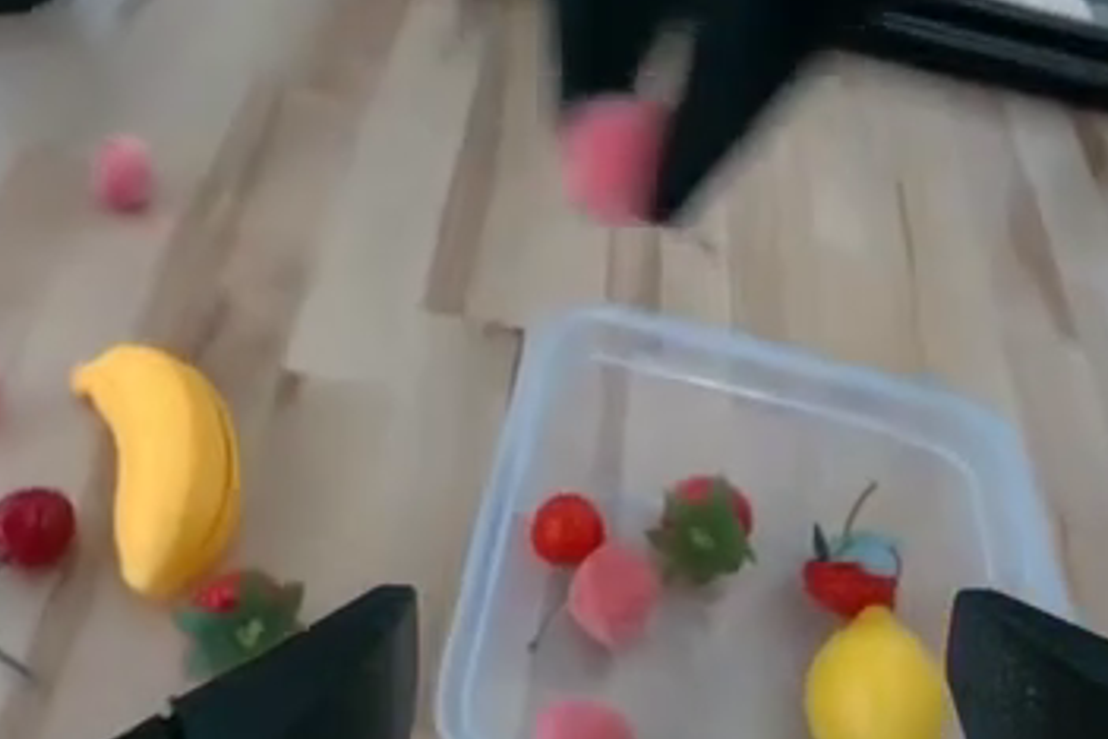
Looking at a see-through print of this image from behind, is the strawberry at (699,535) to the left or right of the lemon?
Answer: right
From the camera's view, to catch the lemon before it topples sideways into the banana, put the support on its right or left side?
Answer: left
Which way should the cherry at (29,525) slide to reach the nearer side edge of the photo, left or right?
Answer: left
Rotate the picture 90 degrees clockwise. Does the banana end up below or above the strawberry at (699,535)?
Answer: above
